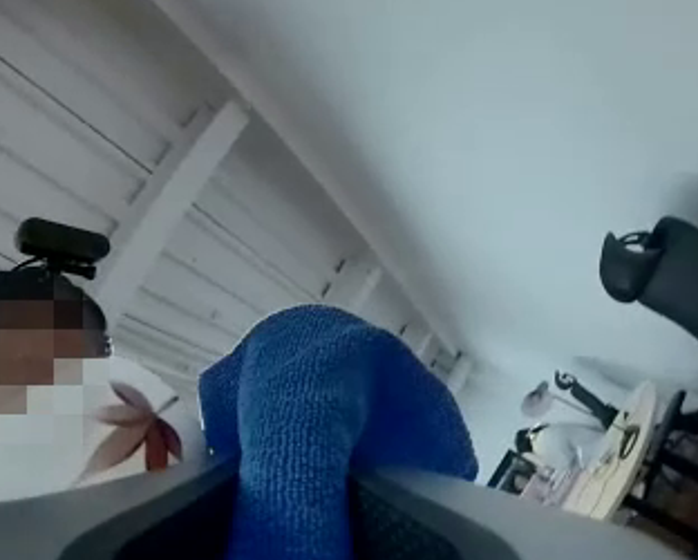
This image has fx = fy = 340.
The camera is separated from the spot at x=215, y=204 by 182 centimeters.
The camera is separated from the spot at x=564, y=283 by 164 centimeters.
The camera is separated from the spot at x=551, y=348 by 257 centimeters.
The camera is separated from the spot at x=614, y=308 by 152 centimeters.
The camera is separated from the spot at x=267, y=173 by 197 centimeters.
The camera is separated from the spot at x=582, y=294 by 163 centimeters.
